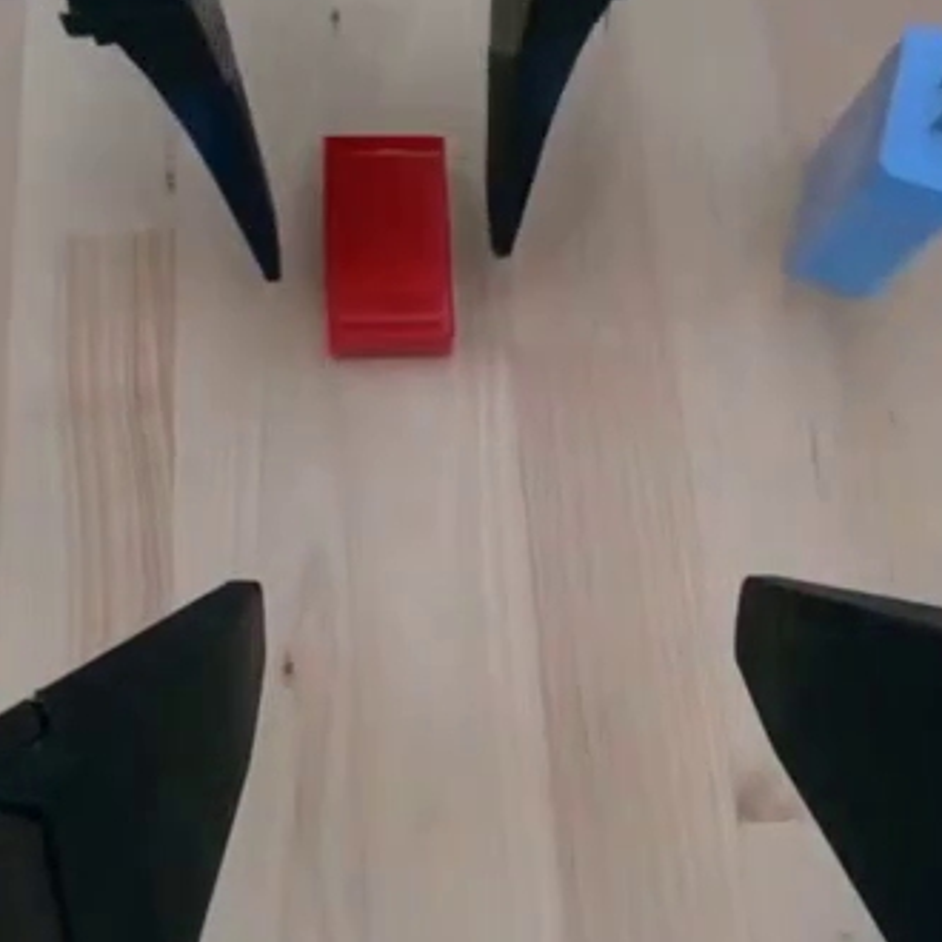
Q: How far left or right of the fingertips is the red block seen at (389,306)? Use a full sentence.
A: Measured sideways from the fingers, the position of the red block seen at (389,306) is 2.2 centimeters to the left.
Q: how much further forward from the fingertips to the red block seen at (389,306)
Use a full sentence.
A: Depth-wise, along the approach, the red block seen at (389,306) lies in front of the fingers by 15.3 centimeters.
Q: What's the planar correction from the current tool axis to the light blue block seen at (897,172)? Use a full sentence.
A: To line the gripper up with the light blue block seen at (897,172) in its own frame, it should move 10.2 centimeters to the right and 4.4 centimeters up.
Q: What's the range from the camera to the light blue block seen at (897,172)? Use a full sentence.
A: The light blue block seen at (897,172) is at a depth of 22.2 centimeters.
